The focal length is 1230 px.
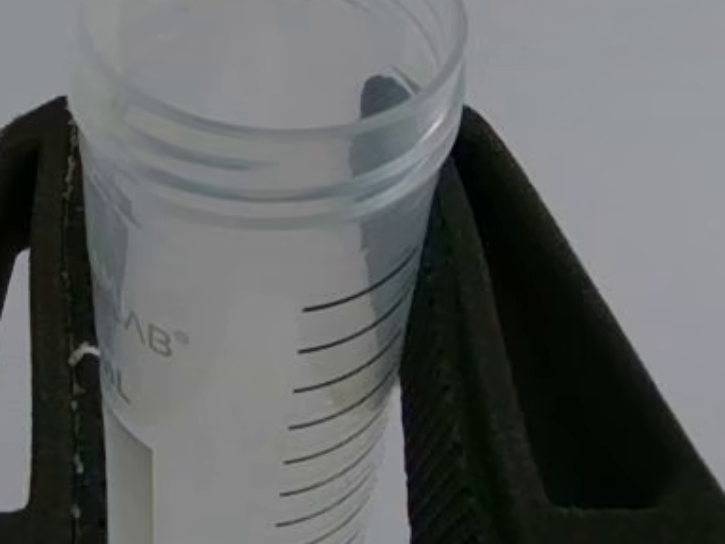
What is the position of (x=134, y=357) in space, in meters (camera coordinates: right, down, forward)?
(-0.030, 0.011, 0.158)

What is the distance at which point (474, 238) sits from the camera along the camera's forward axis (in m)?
0.150

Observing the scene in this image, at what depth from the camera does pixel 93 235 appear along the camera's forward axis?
6.04 inches

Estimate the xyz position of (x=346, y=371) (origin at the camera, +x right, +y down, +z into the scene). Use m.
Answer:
(-0.003, 0.013, 0.161)

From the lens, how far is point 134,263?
0.149 metres

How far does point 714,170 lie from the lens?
39.2 cm

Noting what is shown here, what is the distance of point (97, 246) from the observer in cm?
15.4

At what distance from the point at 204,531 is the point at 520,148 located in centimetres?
22.7

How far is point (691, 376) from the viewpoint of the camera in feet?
1.243

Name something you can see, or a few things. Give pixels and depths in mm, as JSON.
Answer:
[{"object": "emptied tube", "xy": [265, 244], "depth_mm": 143}]

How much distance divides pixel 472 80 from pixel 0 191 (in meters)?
0.242

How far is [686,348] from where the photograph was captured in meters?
0.380

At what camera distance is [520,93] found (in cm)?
38.2
